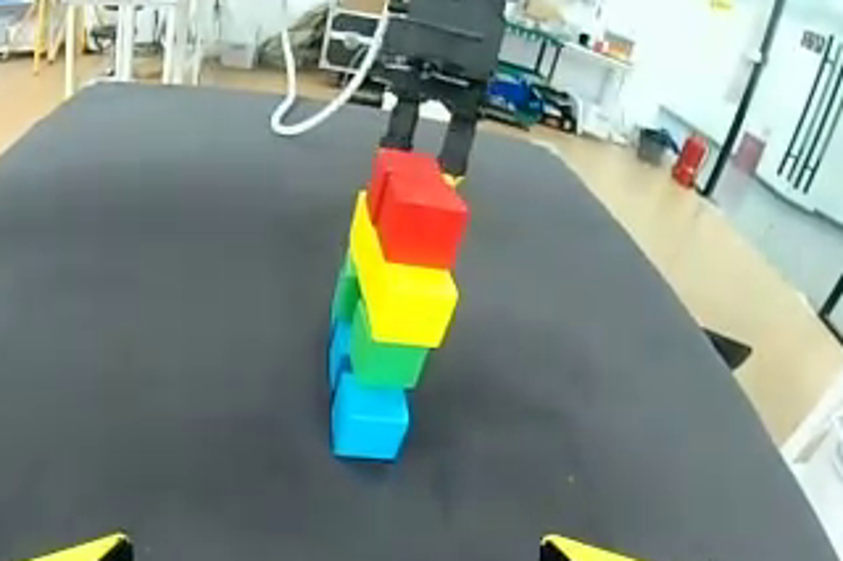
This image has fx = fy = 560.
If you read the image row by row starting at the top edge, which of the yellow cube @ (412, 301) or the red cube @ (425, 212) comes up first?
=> The red cube
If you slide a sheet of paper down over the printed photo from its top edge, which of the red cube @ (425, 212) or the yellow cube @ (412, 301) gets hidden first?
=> The red cube
